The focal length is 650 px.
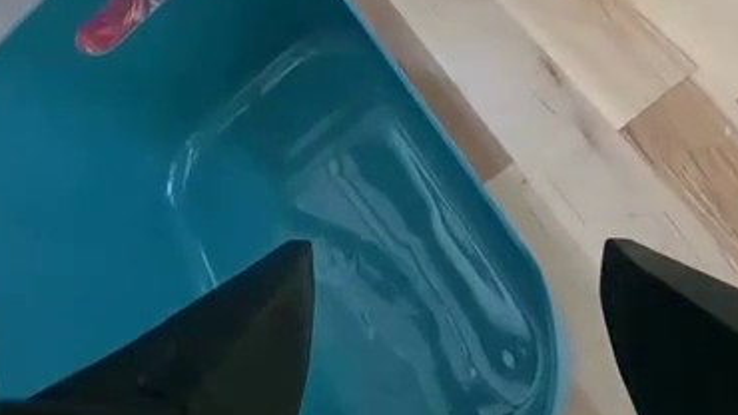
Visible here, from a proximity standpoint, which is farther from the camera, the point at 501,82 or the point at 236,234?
the point at 236,234

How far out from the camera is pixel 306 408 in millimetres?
316

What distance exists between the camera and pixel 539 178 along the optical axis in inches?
11.52

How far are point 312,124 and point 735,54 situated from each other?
8.27 inches

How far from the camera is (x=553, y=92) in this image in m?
0.298

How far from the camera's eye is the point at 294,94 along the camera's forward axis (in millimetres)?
367

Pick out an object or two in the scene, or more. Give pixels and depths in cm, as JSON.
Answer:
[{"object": "teal tub", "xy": [254, 196], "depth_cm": 36.3}]

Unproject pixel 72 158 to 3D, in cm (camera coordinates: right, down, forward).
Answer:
(-15.2, -2.6, 34.0)

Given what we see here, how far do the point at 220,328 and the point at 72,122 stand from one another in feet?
0.987

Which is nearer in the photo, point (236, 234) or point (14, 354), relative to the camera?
point (14, 354)

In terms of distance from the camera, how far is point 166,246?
1.205 ft

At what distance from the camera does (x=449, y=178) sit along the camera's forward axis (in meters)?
0.308

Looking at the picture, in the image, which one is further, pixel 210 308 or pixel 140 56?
pixel 140 56

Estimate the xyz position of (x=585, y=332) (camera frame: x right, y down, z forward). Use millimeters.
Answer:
(90, 51, 269)

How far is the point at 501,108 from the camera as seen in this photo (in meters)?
0.309

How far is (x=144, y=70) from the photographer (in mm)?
344

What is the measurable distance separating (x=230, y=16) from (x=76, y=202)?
0.122m

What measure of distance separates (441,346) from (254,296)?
0.219 meters
